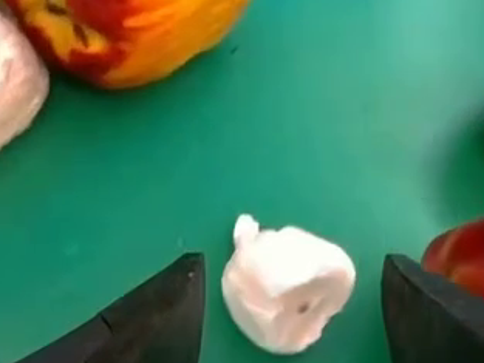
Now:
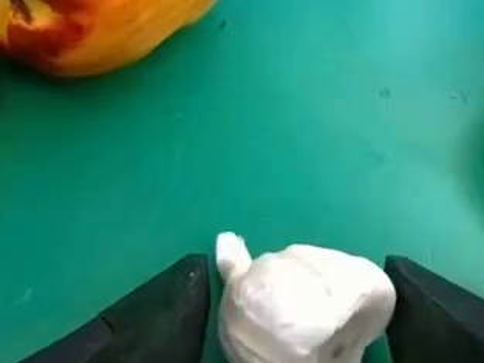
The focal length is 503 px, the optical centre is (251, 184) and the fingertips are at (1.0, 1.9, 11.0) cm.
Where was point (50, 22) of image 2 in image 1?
[101, 47]
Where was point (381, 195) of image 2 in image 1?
[360, 192]
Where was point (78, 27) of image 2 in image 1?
[121, 52]
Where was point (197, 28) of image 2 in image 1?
[212, 53]
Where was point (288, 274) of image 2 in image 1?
[278, 247]
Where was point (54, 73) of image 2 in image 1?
[102, 85]
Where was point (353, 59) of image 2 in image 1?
[342, 79]
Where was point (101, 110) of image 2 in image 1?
[134, 114]
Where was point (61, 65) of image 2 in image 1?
[107, 80]
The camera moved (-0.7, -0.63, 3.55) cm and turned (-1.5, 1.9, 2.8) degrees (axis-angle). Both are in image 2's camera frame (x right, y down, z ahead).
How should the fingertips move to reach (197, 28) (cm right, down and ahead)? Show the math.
In image 1: (212, 53)
Lens distortion: small
Corrected for the turn = (212, 53) rotated by (1.5, -1.9, -2.8) degrees = (188, 41)
Parallax in y = 41 - 28 = 13 px
Pixels from centre = 41 - 184 = -143 px
Depth = (focal length * move down - pixels from centre * move ahead) / parallax = (503 * (-0.63) - (-143) * 3.55) / 13 = (-316.89 - (-507.65)) / 13 = 190.76 / 13 = 14.7 cm
Right of the camera = (x - centre x) * depth / focal length = (197 - 251) * 14.7 / 503 = -1.6 cm
Down from the camera = (y - centre y) * depth / focal length = (28 - 184) * 14.7 / 503 = -4.6 cm
Offset = (right, down, depth) - fingertips = (-1.6, -4.6, 14.7) - (1.0, 1.9, 11.0) = (-2.6, -6.5, 3.7) cm
Would closing now pinch that exact spot? no
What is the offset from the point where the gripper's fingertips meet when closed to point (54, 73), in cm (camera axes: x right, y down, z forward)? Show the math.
In image 1: (102, 85)
Lens distortion: small
Corrected for the turn = (102, 85) rotated by (1.5, -1.9, -2.8) degrees = (78, 78)
Parallax in x = 78 - 54 = 24 px
Pixels from centre = 78 - 251 = -173 px
Depth = (focal length * move right - pixels from centre * move ahead) / parallax = (503 * (-0.7) - (-173) * 3.55) / 24 = (-352.1 - (-614.15)) / 24 = 262.05 / 24 = 10.9 cm
Right of the camera = (x - centre x) * depth / focal length = (54 - 251) * 10.9 / 503 = -4.3 cm
Down from the camera = (y - centre y) * depth / focal length = (73 - 184) * 10.9 / 503 = -2.4 cm
Offset = (right, down, depth) - fingertips = (-4.3, -2.4, 10.9) - (1.0, 1.9, 11.0) = (-5.3, -4.3, -0.1) cm
Would closing now pinch that exact spot? no
